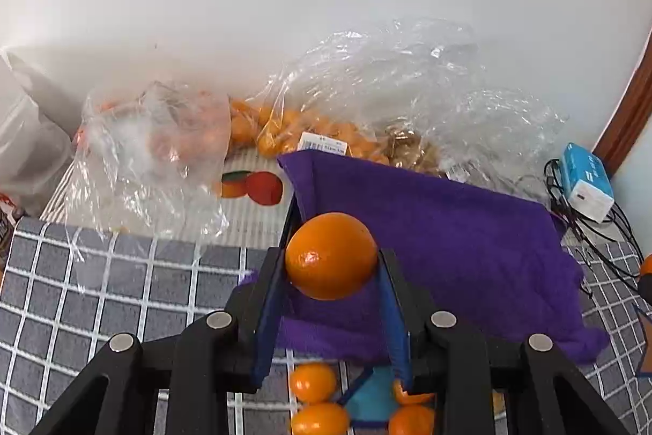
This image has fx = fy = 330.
Not the length, the width: how wide is the small orange at pixel column 330, row 257?
Answer:
1.2in
Which lies at a shorter distance from the camera: the blue-white box at pixel column 586, row 186 or the small orange at pixel column 330, row 257?
Answer:
the small orange
How long would a straight line from the blue-white box at pixel column 586, row 186 to the small orange at pixel column 330, row 257 be?
Answer:
20.8in
